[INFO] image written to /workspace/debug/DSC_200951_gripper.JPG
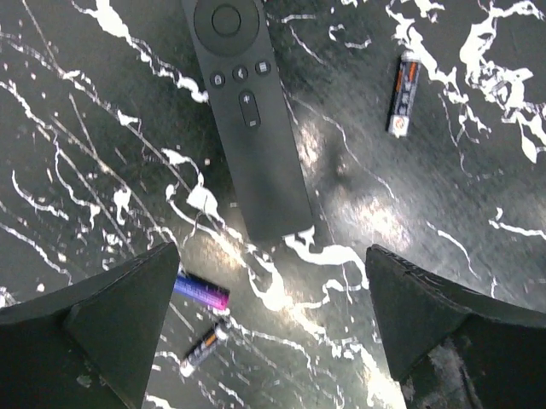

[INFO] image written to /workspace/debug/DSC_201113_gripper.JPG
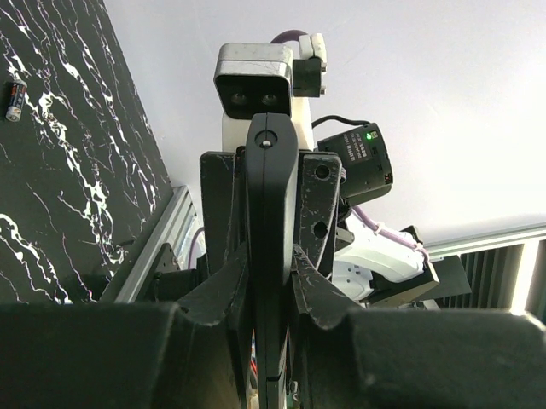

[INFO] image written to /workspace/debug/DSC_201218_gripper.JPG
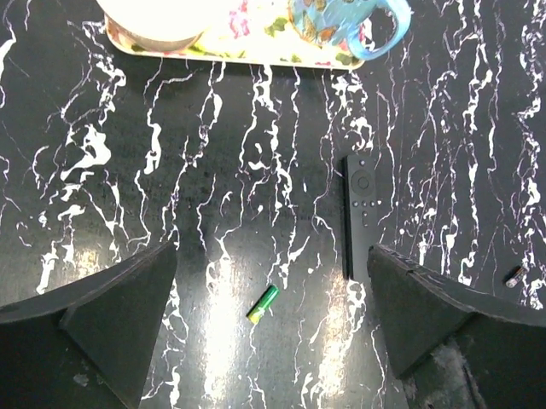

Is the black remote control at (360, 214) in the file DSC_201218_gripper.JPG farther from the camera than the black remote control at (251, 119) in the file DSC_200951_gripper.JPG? yes
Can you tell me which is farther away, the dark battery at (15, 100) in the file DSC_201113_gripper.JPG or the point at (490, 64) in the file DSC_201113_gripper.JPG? point at (490, 64) in the file DSC_201113_gripper.JPG
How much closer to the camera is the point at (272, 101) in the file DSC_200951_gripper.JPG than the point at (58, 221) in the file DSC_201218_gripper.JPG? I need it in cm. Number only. 13.0
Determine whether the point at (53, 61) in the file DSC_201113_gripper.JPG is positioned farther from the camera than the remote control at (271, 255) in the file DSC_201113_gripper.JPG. yes
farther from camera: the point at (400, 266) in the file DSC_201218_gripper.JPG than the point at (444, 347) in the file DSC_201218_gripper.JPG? yes
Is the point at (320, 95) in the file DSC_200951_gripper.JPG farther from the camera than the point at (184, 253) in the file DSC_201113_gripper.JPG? no
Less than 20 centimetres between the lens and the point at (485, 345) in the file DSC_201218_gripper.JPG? yes
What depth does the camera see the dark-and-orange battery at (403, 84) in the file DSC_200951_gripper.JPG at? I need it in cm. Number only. 17.4
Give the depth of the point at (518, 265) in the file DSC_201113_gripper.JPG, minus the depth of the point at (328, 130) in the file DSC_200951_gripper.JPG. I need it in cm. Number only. 245.4
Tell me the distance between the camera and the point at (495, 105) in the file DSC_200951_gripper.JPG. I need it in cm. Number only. 18.4
